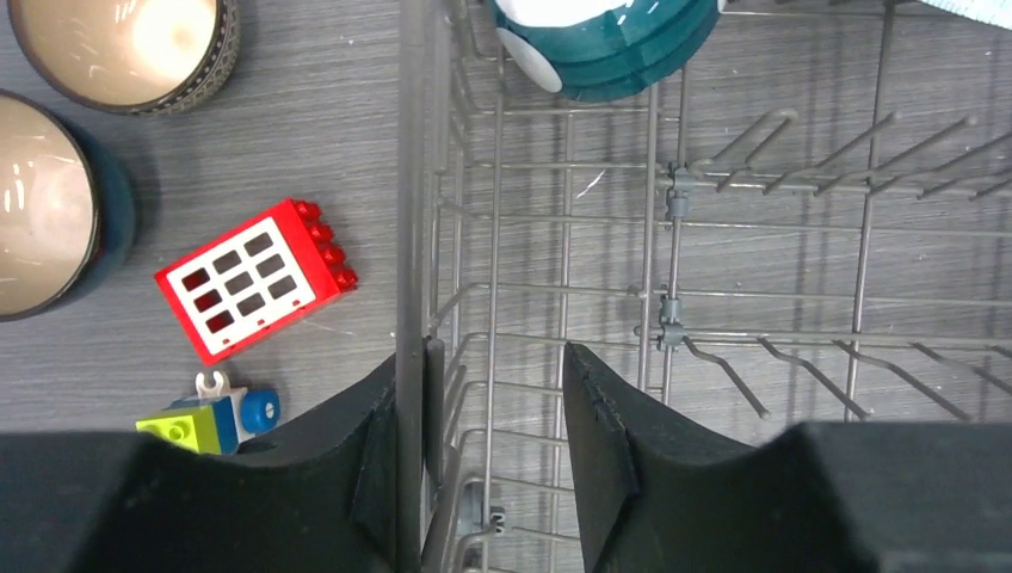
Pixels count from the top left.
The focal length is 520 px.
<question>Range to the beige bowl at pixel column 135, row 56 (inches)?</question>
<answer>It's 12.1 in away.</answer>
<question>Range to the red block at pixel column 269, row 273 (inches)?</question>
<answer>It's 11.9 in away.</answer>
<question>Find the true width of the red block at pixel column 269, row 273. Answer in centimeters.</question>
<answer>It's about 6.3 cm across.</answer>
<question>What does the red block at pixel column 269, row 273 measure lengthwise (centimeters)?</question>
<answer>It measures roughly 10.2 cm.</answer>
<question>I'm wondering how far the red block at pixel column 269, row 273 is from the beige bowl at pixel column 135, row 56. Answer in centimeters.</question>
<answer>Estimated: 15.7 cm.</answer>
